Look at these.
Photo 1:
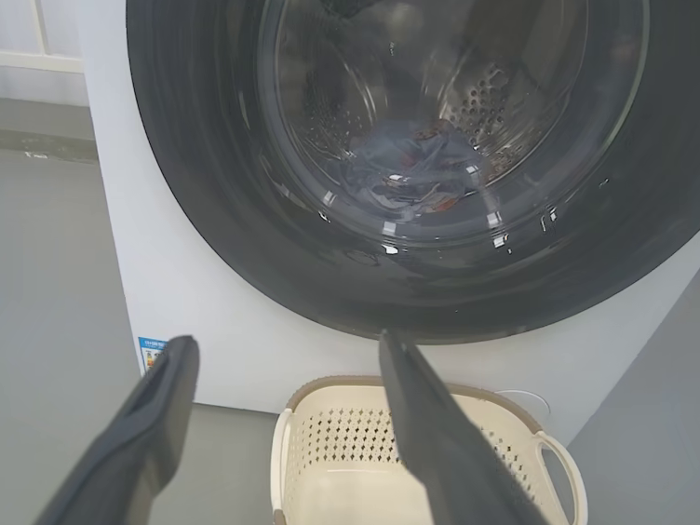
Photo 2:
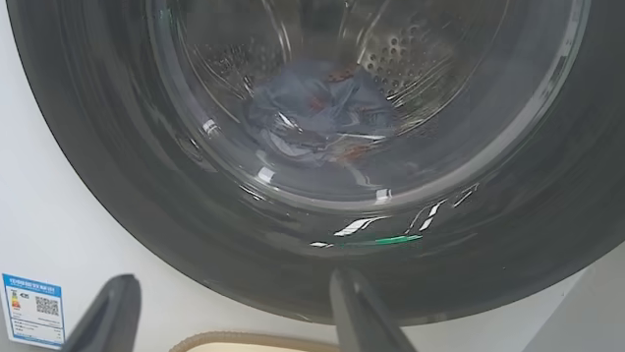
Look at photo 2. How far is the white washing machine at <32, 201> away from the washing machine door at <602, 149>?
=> 0.468 meters
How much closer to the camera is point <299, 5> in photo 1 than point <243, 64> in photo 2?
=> 0.086 meters
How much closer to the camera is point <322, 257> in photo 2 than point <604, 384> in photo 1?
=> 0.133 meters
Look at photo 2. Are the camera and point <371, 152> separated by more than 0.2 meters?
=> Yes
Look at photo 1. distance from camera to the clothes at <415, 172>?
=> 0.491 meters
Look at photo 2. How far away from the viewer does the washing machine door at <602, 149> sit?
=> 0.364 meters
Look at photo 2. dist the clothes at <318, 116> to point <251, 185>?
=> 0.110 meters
